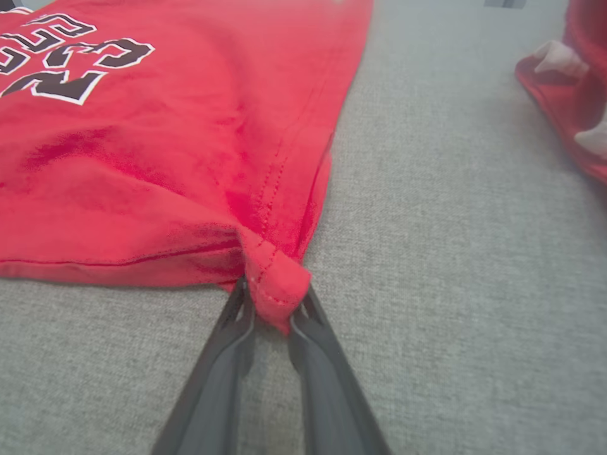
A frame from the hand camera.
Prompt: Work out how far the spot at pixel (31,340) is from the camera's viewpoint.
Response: It's 97 mm away.

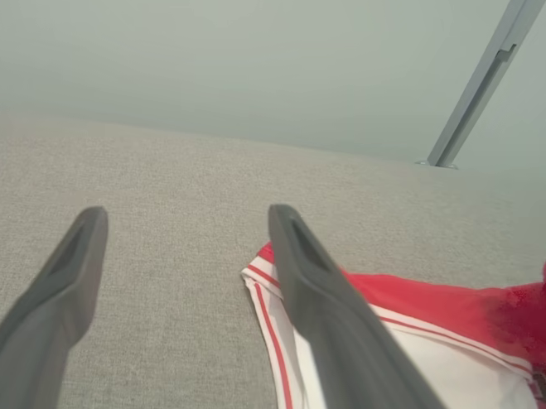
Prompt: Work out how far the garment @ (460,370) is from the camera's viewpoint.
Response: It's 285 mm away.

